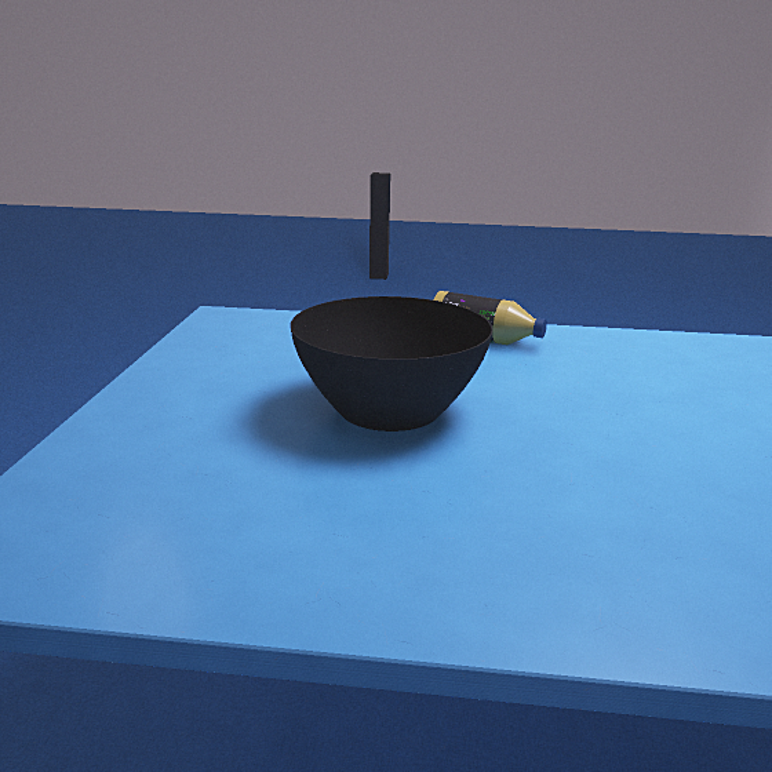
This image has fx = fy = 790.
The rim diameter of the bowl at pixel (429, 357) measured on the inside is 24.0 centimetres.
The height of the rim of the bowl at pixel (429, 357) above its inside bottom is 11.1 centimetres.
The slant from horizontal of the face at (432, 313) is 76°.
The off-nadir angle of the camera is 68°.
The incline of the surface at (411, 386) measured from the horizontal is 68°.
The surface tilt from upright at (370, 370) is 13°.
